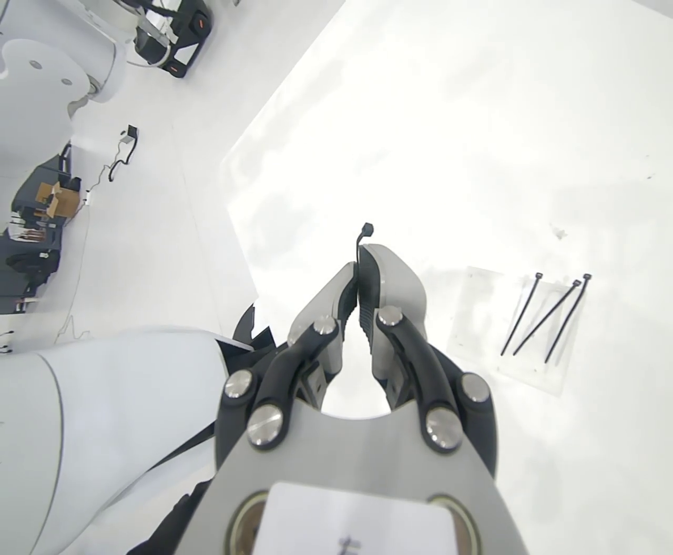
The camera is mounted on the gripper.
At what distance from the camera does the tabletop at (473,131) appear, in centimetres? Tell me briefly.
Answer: The distance from the camera to the tabletop at (473,131) is 29 centimeters.
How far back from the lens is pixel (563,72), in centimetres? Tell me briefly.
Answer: The depth of pixel (563,72) is 25 centimeters.
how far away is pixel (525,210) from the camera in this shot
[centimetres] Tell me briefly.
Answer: From the viewpoint of this photo, pixel (525,210) is 25 centimeters away.
